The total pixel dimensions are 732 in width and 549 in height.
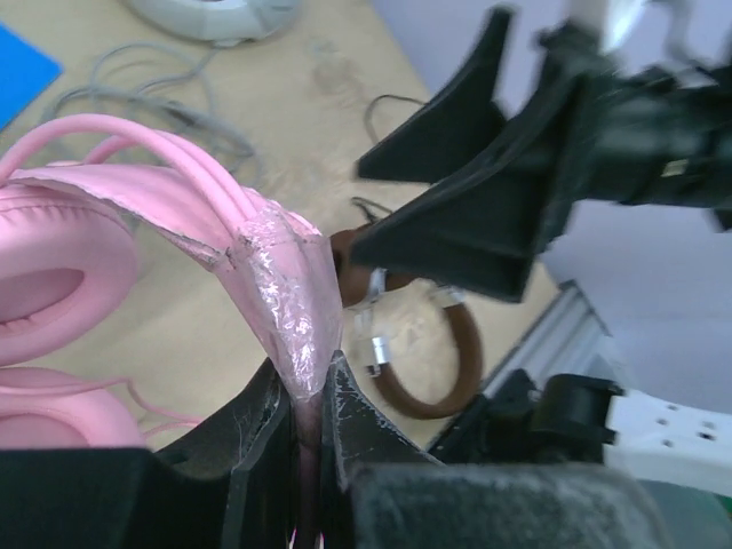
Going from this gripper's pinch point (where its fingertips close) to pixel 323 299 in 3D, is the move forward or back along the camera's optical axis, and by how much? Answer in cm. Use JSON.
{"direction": "back", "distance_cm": 2.8}

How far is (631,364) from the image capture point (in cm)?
73.9

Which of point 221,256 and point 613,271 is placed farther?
point 613,271

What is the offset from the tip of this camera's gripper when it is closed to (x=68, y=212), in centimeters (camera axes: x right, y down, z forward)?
(-8.7, -4.8, 1.7)

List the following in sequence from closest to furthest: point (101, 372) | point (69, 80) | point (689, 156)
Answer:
point (689, 156) → point (101, 372) → point (69, 80)

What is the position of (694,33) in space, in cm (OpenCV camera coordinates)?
(33.1, -24.3, 51.4)

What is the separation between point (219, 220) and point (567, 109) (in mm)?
130

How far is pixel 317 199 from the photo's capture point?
0.532 metres

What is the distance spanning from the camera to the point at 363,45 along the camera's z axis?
0.658 meters

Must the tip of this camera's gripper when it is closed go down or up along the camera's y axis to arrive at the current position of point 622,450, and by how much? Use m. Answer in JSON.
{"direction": "down", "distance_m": 0.116}

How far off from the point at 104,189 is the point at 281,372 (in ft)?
0.228

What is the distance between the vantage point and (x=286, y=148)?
53.2cm

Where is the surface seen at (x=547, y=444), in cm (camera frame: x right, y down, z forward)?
(16.3, 15.4, 45.1)

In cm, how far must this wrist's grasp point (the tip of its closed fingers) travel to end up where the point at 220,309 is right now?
30.8

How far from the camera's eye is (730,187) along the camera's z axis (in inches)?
9.04

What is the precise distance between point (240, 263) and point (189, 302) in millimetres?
333

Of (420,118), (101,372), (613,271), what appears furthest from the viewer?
(613,271)

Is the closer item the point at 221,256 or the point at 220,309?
the point at 221,256

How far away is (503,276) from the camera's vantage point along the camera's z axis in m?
0.221

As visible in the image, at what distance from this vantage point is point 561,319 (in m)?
0.682

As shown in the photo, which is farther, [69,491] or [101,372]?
[101,372]

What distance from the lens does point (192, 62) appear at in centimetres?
50.3

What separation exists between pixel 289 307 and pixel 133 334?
0.328m

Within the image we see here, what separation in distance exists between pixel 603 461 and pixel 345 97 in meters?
0.476

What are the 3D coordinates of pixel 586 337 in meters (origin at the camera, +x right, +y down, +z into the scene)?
(0.305, 0.089, 0.700)

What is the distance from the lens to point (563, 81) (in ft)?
0.555

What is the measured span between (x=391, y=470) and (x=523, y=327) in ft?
2.116
